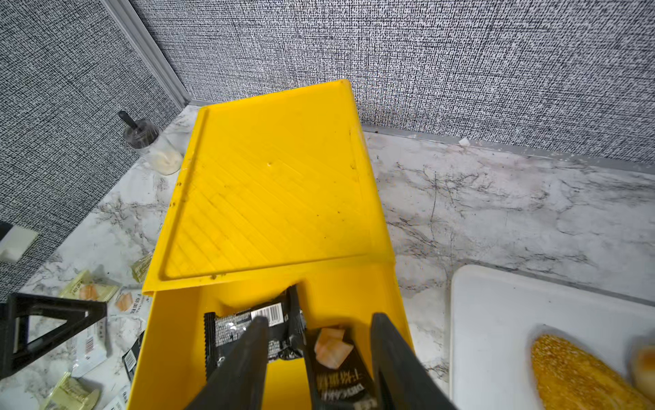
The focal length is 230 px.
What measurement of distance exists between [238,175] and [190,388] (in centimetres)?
17.3

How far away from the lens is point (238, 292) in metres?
0.219

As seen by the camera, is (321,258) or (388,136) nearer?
(321,258)

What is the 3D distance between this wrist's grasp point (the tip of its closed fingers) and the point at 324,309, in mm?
102

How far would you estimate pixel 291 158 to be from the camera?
221 millimetres

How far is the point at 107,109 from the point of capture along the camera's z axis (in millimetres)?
605

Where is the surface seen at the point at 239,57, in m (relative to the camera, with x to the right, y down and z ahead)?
(-0.204, -0.340, 0.593)

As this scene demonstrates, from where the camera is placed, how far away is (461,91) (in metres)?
0.452

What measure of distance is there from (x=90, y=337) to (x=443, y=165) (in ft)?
2.259

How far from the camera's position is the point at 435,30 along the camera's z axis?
15.74 inches

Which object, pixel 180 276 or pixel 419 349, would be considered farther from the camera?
pixel 419 349

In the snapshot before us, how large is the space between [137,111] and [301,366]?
794 mm

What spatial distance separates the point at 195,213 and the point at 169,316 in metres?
0.079

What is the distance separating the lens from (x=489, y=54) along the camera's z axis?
1.288 feet

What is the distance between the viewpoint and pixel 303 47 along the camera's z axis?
1.678ft

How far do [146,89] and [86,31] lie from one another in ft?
0.525

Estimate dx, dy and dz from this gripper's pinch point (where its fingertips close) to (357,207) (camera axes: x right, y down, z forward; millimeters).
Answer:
(31, -44, 88)

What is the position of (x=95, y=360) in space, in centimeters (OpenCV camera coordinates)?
(-35.1, 23.8, 36.1)

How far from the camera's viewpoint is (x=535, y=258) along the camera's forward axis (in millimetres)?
350

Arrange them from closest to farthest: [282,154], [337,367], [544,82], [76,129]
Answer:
[337,367], [282,154], [544,82], [76,129]

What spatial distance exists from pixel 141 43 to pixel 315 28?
50.6 cm

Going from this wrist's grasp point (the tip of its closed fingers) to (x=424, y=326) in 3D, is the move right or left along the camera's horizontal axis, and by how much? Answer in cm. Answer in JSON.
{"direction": "right", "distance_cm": 15.0}

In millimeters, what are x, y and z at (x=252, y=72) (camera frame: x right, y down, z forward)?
(-176, -311, 610)

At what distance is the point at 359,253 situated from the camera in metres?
0.165

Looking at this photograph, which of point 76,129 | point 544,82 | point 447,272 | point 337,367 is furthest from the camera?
point 76,129

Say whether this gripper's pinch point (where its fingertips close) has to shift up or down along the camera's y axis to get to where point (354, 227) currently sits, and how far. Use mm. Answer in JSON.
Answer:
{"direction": "up", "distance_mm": 30}
